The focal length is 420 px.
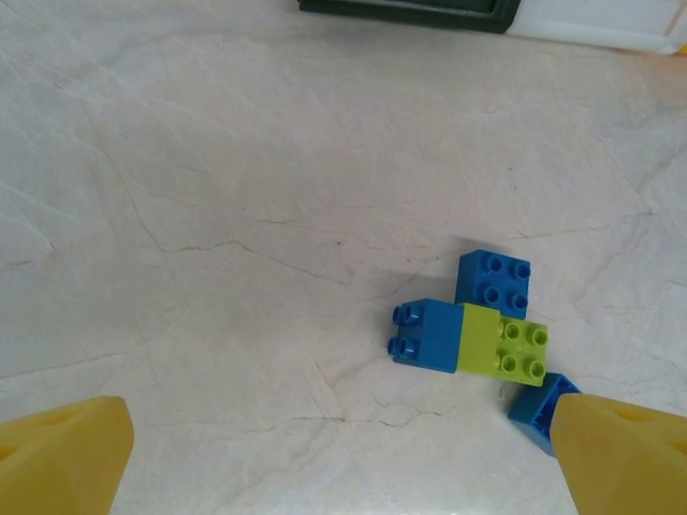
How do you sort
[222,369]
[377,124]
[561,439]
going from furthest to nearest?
[377,124], [222,369], [561,439]

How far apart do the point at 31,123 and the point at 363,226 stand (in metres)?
0.169

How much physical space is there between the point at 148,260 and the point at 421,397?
152 mm

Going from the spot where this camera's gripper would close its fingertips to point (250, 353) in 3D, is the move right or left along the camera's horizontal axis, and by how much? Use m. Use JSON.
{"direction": "left", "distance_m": 0.043}

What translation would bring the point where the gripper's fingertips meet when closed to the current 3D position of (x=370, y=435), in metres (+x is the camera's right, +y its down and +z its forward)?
(0.016, 0.052, 0.116)

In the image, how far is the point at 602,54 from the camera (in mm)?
287

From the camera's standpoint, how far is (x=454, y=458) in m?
0.216

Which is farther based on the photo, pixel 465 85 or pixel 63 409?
pixel 465 85

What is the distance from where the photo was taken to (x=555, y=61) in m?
0.277

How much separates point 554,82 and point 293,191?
191 millimetres

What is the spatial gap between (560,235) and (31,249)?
0.282m

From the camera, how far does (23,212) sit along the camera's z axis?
0.630ft

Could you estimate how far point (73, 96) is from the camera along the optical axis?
206 millimetres

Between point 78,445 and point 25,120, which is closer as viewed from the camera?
point 78,445

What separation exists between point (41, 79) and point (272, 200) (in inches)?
4.95

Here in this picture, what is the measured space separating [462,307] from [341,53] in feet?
0.522

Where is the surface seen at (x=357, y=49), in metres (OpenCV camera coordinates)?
(0.012, -0.122, 0.245)

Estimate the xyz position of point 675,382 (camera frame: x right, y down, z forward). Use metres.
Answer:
(0.205, 0.075, 0.253)

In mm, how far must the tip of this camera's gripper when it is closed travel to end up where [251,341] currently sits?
119

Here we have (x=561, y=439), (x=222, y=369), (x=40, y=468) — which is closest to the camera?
(x=40, y=468)

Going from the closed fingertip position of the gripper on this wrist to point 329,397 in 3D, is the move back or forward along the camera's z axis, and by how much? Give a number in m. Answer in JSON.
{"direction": "forward", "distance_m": 0.115}

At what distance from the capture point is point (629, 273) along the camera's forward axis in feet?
0.853

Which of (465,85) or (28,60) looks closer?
(28,60)

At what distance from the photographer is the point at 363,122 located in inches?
9.37

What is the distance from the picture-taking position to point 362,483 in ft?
0.668

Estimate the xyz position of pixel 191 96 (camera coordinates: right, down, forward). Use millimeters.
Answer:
(-76, -85, 219)

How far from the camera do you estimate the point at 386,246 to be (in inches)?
8.98
